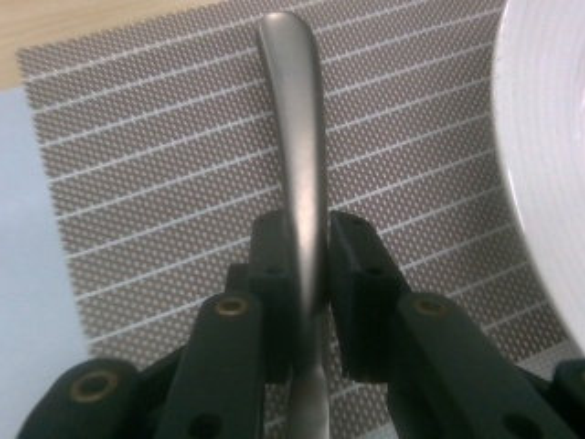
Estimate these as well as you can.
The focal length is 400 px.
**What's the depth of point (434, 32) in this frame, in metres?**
About 0.148 metres.

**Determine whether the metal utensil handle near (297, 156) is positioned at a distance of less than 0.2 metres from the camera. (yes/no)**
Yes.

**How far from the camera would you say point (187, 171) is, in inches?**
About 4.9 inches.

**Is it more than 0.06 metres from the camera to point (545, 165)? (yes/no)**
Yes.

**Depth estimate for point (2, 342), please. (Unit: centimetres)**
About 10.4 centimetres.

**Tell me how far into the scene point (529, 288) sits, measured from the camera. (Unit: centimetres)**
About 12.6 centimetres.

